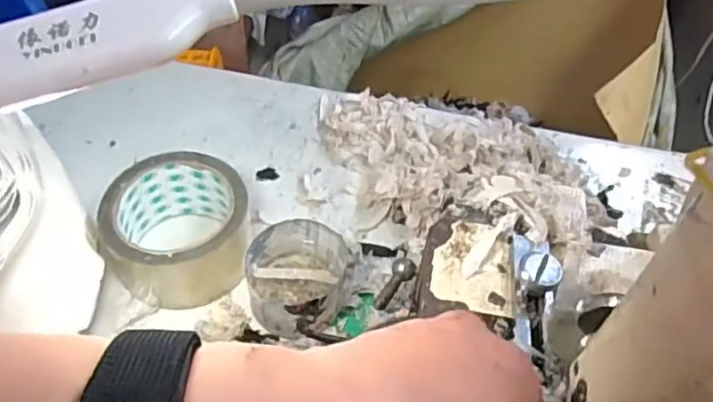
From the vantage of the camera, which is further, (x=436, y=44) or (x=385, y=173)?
(x=436, y=44)

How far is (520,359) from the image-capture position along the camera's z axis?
20.8cm

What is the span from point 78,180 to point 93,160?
0.076ft

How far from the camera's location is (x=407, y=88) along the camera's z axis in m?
1.229

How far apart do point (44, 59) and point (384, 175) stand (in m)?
0.349

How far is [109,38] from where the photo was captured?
178 millimetres

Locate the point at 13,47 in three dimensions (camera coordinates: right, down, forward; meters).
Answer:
(-0.098, -0.044, 0.176)

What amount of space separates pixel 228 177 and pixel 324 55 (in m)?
0.463

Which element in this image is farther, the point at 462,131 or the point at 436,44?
the point at 436,44

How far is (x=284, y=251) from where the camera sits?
0.449 metres

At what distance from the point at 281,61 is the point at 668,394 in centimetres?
76.6

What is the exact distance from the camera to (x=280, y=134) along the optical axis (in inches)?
22.07

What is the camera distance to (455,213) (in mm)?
340

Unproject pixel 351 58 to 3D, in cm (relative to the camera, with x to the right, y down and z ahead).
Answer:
(-0.7, -20.4, 88.0)

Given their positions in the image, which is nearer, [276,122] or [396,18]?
[276,122]

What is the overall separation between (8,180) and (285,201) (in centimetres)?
20.7

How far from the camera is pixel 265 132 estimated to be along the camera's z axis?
1.841 ft

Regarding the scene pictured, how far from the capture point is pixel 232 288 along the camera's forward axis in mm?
460

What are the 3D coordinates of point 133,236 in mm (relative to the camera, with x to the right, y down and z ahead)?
(-171, 27, 473)

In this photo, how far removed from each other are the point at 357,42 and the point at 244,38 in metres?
0.844

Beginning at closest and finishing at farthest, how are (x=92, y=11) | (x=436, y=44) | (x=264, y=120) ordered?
(x=92, y=11) < (x=264, y=120) < (x=436, y=44)

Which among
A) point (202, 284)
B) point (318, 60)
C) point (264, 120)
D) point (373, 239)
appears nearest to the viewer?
point (202, 284)

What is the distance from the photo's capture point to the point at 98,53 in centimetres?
17.6
